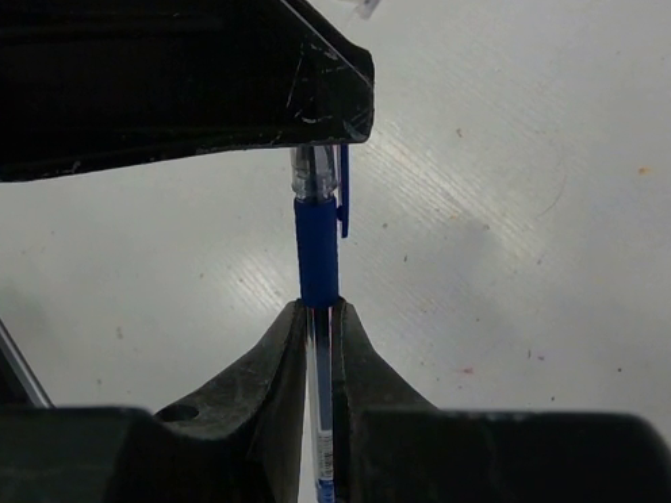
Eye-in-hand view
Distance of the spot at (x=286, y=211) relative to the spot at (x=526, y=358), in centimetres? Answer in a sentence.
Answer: Between the spot at (x=526, y=358) and the spot at (x=286, y=211), the distance is 18.5 centimetres.
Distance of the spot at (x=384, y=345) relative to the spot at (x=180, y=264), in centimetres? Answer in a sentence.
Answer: Between the spot at (x=180, y=264) and the spot at (x=384, y=345), the distance is 17.0 centimetres.
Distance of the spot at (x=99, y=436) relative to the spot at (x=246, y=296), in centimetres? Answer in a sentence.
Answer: Between the spot at (x=246, y=296) and the spot at (x=99, y=436), the distance is 34.7 centimetres.
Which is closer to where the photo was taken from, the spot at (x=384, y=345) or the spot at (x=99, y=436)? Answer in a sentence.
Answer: Checking the spot at (x=384, y=345) against the spot at (x=99, y=436), the one with less depth is the spot at (x=99, y=436).
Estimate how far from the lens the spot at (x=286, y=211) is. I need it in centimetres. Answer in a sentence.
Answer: From the viewpoint of this photo, the spot at (x=286, y=211) is 37.6 centimetres away.
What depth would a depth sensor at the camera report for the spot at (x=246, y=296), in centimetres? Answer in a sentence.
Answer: The camera is separated from the spot at (x=246, y=296) by 37.6 centimetres.
